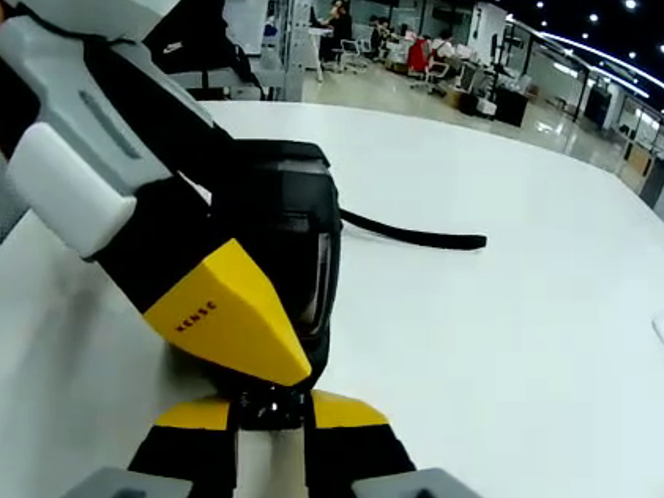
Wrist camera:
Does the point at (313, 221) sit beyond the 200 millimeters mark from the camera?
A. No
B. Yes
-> A
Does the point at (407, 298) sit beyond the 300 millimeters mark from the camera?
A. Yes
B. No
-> B
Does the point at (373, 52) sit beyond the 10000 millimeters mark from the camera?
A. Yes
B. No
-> B
